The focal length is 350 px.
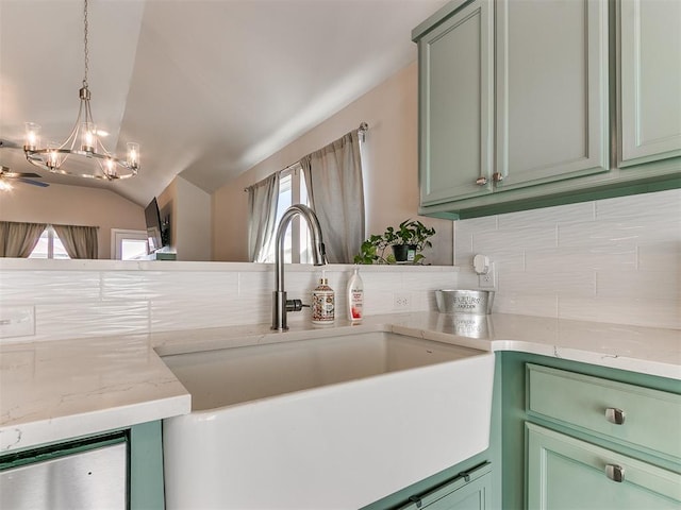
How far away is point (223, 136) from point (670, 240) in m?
3.40

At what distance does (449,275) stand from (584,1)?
1082 mm

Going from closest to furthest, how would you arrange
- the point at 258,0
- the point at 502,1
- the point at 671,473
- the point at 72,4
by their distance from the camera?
the point at 671,473
the point at 502,1
the point at 258,0
the point at 72,4

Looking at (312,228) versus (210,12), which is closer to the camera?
(312,228)

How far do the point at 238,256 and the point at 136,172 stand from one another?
144 cm

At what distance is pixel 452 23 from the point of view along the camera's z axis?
1441mm

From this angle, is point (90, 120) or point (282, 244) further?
point (90, 120)

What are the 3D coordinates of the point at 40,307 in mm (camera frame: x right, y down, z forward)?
(-731, 129, 850)

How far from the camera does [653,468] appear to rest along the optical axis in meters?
0.69

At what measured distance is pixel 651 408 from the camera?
0.69m

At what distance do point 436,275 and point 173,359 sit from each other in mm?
1144

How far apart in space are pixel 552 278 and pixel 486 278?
281mm

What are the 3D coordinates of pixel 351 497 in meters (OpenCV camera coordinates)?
(0.02, 0.40, 0.58)

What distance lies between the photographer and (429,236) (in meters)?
1.87

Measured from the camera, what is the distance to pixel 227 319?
3.56 feet

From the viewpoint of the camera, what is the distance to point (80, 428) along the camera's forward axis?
0.41 metres

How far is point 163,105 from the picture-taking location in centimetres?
298

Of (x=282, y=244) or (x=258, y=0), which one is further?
(x=258, y=0)

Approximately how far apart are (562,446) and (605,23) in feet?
3.79

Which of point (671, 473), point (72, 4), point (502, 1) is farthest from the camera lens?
point (72, 4)

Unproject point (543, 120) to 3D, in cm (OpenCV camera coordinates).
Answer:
(67, -44, 114)

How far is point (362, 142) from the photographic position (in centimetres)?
248

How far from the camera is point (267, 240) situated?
365cm
